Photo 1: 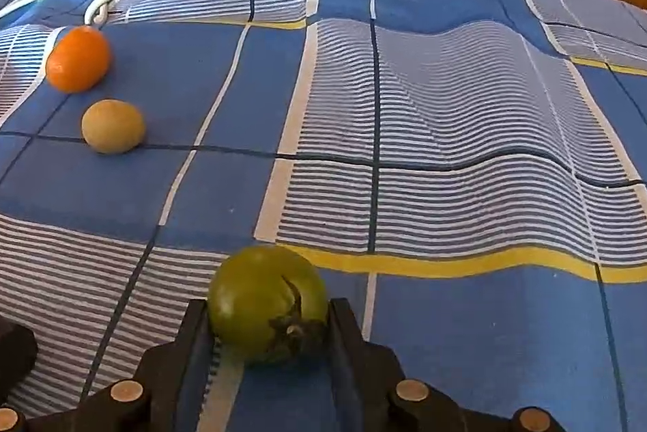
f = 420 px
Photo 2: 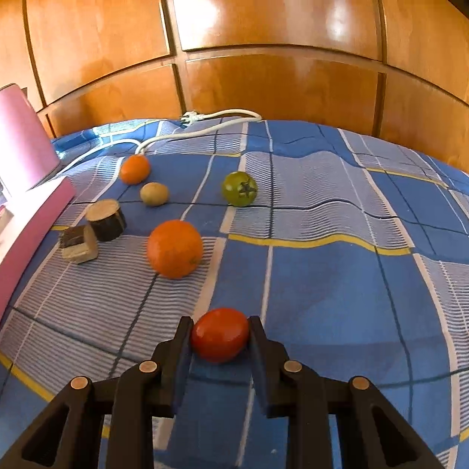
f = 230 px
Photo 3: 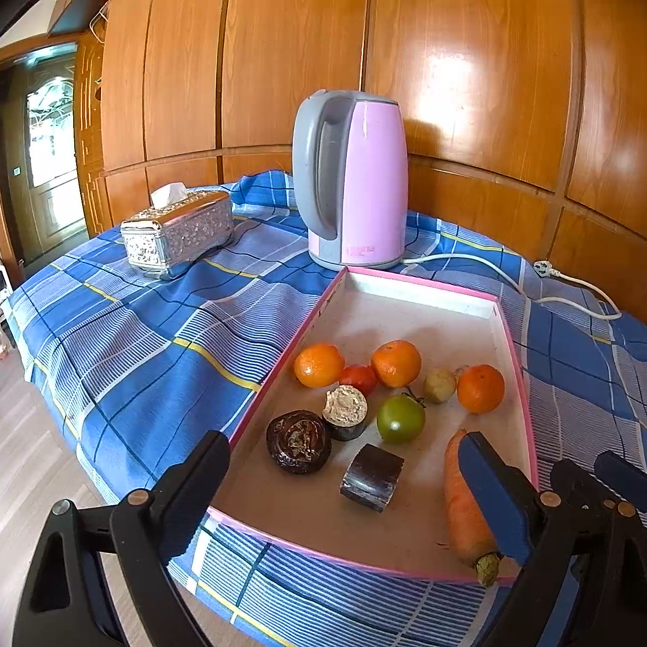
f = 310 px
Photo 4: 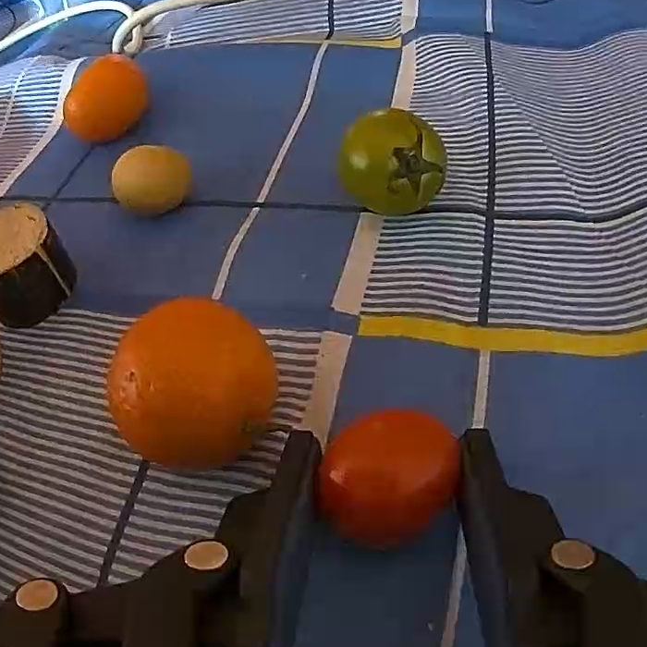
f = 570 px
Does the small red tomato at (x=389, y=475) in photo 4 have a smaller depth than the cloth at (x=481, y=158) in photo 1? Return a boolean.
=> True
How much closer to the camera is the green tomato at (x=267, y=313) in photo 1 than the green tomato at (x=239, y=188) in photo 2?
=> 9.1 cm
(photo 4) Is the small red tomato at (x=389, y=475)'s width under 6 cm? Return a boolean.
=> True
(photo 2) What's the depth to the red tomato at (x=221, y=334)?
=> 10.2 cm
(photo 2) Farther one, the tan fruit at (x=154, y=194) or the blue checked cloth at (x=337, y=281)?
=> The tan fruit
